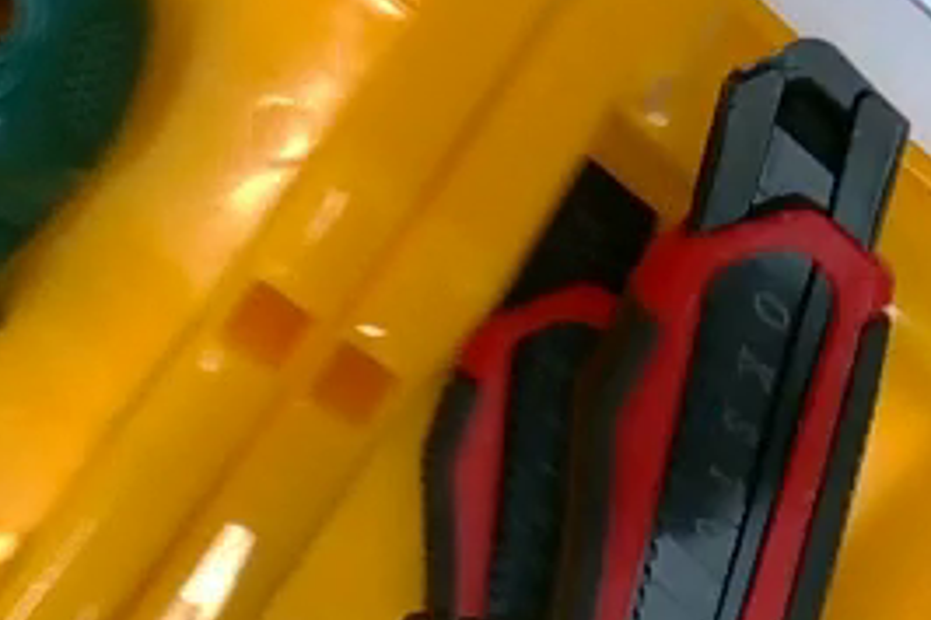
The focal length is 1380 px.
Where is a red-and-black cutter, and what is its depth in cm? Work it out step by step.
Position in the image: (722, 408)
Endpoints: (582, 392), (856, 463)
Size in pixels = √((856 - 582)² + (463 - 392)²) = 283 px
Real size ≈ 3.1 cm
Distance = focal length × real size / size in pixels = 1380 × 3.1 / 283 = 15.1 cm
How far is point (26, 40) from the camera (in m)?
0.157
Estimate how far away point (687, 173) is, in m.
0.151
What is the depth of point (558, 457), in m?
0.172
